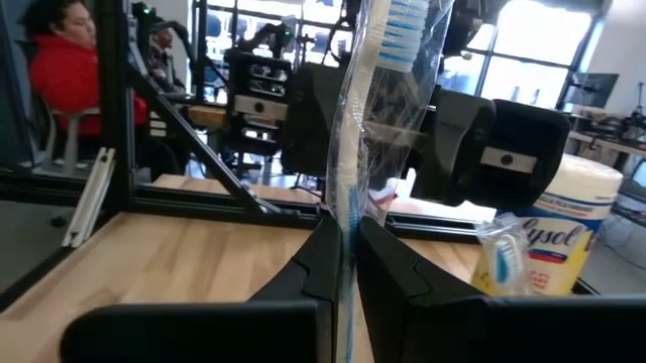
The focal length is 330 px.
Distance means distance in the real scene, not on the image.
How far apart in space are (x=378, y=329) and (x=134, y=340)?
0.060 m

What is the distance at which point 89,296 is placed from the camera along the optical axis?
35.3cm

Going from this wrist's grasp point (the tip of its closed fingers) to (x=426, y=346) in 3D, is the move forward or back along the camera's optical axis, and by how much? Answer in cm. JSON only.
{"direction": "back", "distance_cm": 5.6}

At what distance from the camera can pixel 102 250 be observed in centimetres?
43.2

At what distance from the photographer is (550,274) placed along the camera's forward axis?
0.367 metres

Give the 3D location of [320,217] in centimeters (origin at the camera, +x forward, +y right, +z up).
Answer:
(58.0, -0.1, -7.0)

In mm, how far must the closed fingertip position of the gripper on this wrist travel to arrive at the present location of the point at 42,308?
385

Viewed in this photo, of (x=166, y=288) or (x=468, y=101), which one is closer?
(x=468, y=101)

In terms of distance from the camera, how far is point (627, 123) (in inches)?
114.88

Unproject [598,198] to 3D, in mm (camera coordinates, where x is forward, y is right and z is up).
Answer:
(339, 290, -21)

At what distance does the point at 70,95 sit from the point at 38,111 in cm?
29.9

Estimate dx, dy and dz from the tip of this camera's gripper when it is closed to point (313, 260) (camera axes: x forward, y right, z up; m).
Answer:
(-0.036, -0.012, 0.000)

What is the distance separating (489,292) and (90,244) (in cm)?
52.9

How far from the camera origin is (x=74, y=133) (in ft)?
5.601

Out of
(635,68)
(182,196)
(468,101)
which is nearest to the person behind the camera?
(468,101)

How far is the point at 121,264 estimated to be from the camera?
41.1 centimetres

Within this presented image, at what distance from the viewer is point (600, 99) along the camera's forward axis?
3190 mm

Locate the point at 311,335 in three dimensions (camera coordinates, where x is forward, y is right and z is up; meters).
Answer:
(0.034, -0.001, -0.017)

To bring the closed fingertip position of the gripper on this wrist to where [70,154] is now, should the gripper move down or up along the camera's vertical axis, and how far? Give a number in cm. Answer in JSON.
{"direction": "up", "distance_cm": 14.2}

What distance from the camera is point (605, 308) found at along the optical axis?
35mm

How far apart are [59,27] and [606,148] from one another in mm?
4111

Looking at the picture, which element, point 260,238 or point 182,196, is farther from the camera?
point 182,196

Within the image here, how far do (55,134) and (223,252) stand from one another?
1.900m

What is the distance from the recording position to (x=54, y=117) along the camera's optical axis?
1.742 metres

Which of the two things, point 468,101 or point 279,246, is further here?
point 279,246

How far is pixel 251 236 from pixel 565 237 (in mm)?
412

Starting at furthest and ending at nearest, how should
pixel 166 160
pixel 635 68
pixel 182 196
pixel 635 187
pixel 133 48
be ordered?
pixel 635 68, pixel 635 187, pixel 166 160, pixel 182 196, pixel 133 48
